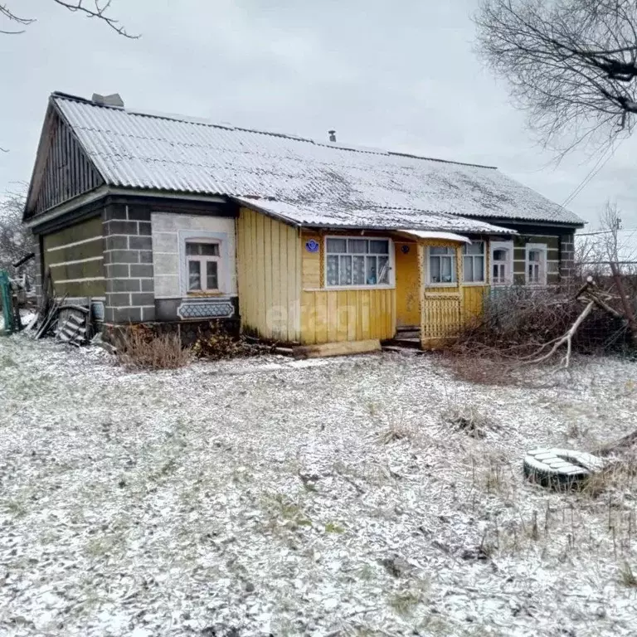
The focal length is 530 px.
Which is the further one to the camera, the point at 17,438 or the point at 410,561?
the point at 17,438

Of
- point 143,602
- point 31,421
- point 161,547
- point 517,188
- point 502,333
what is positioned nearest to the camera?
point 143,602

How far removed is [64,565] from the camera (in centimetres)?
310

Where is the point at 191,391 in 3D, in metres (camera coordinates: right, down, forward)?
(-1.82, 1.05, 7.57)

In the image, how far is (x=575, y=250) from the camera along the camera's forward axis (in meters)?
19.2

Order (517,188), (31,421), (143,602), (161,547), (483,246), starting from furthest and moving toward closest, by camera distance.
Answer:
(517,188) > (483,246) > (31,421) > (161,547) > (143,602)

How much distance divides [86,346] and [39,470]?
298 inches

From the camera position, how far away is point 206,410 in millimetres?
6602

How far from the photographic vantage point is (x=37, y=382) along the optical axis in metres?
8.16

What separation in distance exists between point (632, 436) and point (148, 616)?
4.48m

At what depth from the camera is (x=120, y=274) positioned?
34.2 ft

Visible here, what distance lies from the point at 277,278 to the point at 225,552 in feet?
25.6

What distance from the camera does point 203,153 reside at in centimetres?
1294

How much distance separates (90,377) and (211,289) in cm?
370

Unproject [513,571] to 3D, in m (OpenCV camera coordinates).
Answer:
(1.13, 1.46, 3.06)

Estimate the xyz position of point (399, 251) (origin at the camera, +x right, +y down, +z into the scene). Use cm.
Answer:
(189, -156, 1241)

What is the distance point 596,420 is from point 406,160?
47.3 feet

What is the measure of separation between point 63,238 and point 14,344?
3033mm

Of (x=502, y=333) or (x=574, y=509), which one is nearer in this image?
(x=574, y=509)

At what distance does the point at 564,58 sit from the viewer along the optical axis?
588 inches

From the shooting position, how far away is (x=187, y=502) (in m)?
3.96

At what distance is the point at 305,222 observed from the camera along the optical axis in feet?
31.1

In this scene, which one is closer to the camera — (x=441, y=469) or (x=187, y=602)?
(x=187, y=602)
